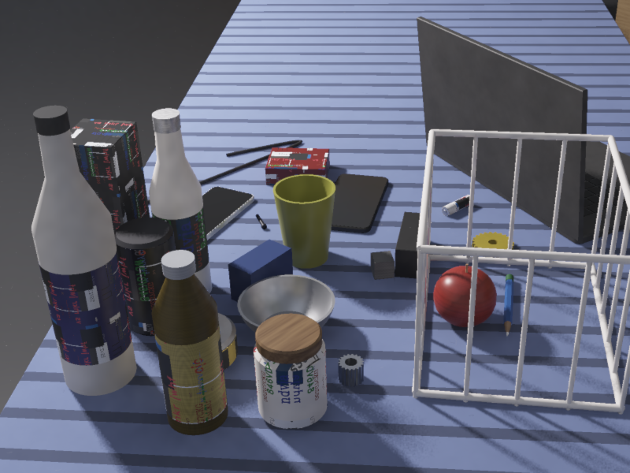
<question>closer to camera: the bottle located at (79, 267) or the pencil located at (508, 303)?
[A] the pencil
[B] the bottle</question>
<answer>[B]</answer>
<question>How far do you reckon the battery located at (456, 206) is from the cup located at (305, 217)?
[A] 256 mm
[B] 558 mm
[C] 117 mm
[D] 54 mm</question>
<answer>[A]</answer>
<question>Which one is more distant from the lens: the battery located at (456, 206) or the surface at (185, 73)?
[A] the surface at (185, 73)
[B] the battery located at (456, 206)</question>
<answer>[A]</answer>
<question>Camera-to-surface at (121, 191) range?
[A] 2769 mm
[B] 1030 mm
[C] 628 mm
[D] 1688 mm</question>
<answer>[B]</answer>
<question>Verify: the surface at (394, 207) has smaller depth from the camera than the cup located at (305, 217).
[A] Yes
[B] No</question>
<answer>[B]</answer>
<question>Which of the surface at (337, 254) and the surface at (131, 7) is at the greater distance from the camera?
[A] the surface at (337, 254)
[B] the surface at (131, 7)</question>
<answer>[B]</answer>
<question>Please determine whether the surface at (465, 285) is closer to the camera than the surface at (524, 84).
[A] No
[B] Yes</question>
<answer>[B]</answer>
